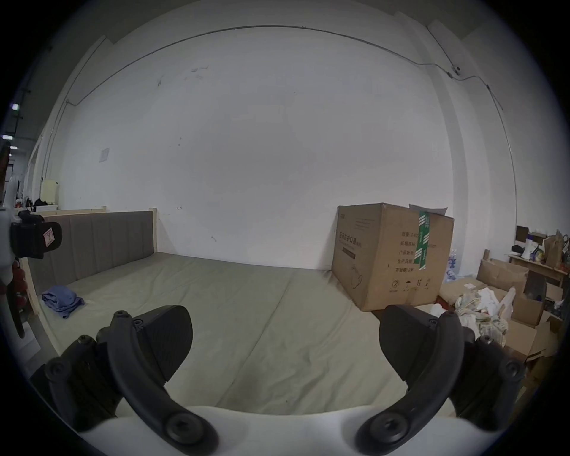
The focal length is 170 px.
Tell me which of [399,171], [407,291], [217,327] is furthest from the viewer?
[399,171]

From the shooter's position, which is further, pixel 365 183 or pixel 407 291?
pixel 365 183

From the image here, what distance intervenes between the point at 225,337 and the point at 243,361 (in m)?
0.115

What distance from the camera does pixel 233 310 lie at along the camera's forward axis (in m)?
0.609

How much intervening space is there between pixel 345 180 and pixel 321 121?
0.519 metres

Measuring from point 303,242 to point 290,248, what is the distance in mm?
104

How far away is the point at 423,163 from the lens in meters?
1.171

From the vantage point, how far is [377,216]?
0.655 metres

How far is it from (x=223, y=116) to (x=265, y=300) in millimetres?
1392

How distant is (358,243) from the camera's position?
2.715 feet

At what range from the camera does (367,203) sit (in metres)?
1.218

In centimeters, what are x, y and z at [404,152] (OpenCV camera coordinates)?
(107.7, -68.1, 116.6)

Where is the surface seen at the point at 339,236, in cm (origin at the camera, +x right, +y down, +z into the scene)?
(38.6, 5.5, 115.3)

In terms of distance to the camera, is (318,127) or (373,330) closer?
(373,330)

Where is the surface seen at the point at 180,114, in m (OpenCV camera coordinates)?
(-0.958, -1.042, 1.116)

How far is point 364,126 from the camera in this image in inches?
45.35

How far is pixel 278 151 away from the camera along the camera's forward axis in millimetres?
1178

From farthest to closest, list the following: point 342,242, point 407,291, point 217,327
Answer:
point 342,242, point 407,291, point 217,327

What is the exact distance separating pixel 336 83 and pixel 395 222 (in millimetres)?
1377

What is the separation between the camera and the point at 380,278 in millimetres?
647

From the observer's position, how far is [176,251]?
4.049ft

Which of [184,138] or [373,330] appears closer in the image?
[373,330]

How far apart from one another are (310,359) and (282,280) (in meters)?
0.596
